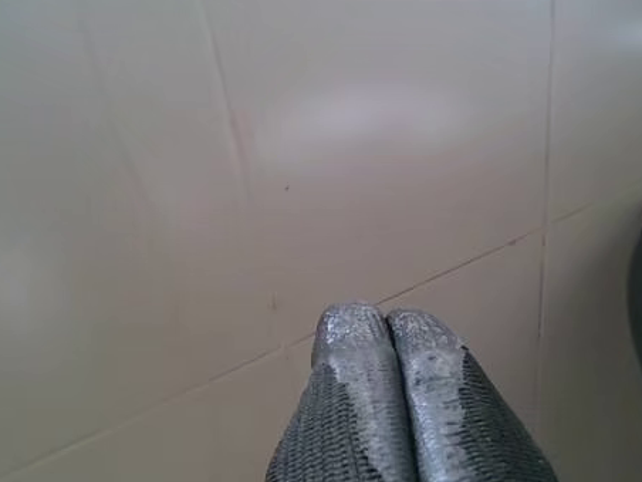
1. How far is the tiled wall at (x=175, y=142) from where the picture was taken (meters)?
About 0.23m
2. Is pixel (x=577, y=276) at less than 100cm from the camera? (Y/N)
Y
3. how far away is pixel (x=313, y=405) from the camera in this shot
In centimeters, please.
About 7cm
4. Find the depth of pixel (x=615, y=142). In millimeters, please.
About 383mm
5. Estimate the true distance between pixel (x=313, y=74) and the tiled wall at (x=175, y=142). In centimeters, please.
About 7cm
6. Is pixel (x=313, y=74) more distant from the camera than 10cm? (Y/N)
Y
